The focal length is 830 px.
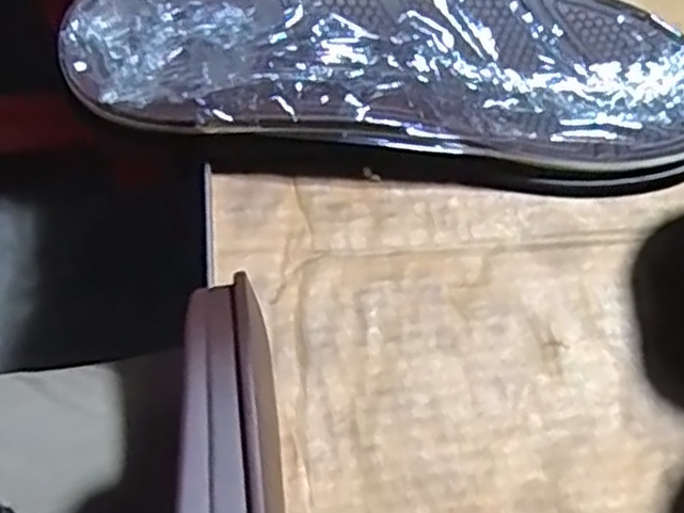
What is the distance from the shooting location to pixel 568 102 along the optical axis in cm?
34.6

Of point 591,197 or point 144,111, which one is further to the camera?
point 591,197

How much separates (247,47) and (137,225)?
0.86 metres

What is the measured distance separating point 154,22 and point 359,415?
0.557 ft

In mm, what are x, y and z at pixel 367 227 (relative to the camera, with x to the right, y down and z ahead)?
(11, -12, 338)

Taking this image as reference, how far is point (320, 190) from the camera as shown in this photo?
1.125 ft

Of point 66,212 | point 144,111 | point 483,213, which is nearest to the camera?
point 144,111

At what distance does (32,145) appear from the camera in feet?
3.43

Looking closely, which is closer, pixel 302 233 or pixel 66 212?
pixel 302 233

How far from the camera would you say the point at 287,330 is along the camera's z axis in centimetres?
32.2

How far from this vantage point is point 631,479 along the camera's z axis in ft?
1.01

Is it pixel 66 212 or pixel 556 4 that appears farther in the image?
pixel 66 212

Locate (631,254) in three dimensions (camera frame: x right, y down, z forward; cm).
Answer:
(12.2, -0.1, 34.2)

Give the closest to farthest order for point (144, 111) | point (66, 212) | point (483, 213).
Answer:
point (144, 111)
point (483, 213)
point (66, 212)

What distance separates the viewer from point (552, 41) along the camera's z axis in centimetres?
36.1

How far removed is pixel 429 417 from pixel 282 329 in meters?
0.06

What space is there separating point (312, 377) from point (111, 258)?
0.93 m

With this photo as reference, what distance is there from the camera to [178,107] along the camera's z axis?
0.31 metres

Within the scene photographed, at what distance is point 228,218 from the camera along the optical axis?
0.33 m

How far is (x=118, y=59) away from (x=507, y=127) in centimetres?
15.7

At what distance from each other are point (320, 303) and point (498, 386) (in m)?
0.07

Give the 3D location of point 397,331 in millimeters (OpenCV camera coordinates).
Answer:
(22, 28, 325)

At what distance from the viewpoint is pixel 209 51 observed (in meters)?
0.33
